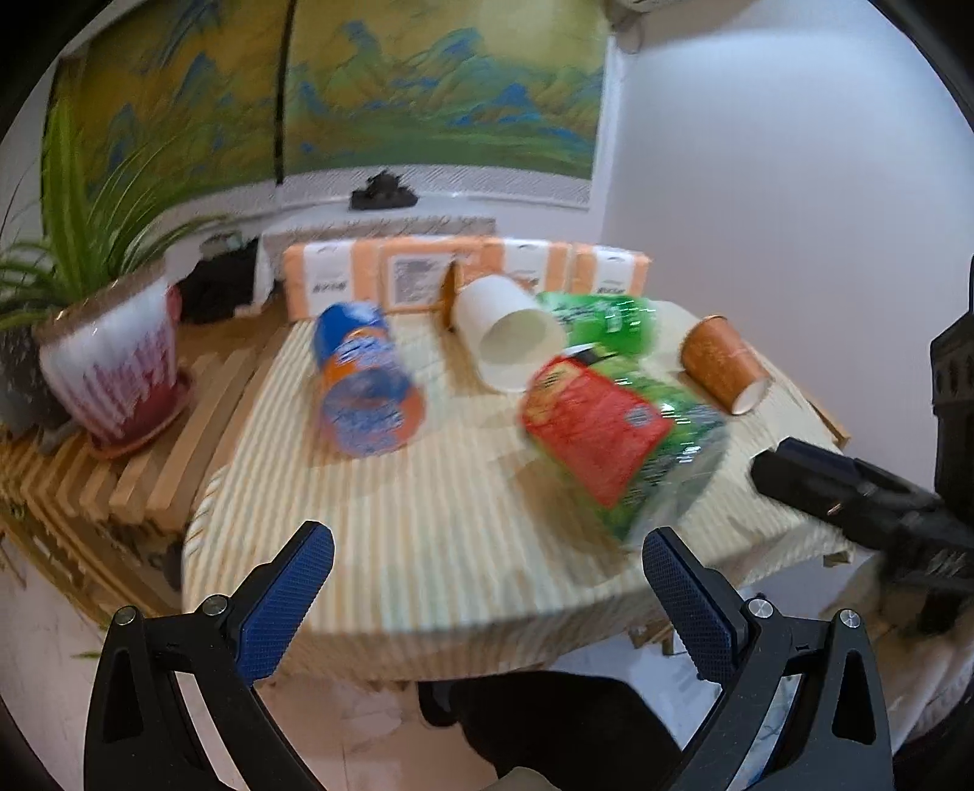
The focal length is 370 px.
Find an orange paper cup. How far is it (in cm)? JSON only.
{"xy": [715, 355], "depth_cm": 31.3}
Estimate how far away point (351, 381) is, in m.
0.20
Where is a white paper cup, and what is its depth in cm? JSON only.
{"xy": [509, 336], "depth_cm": 28.2}
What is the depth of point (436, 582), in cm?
17.3
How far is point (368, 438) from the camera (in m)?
0.23
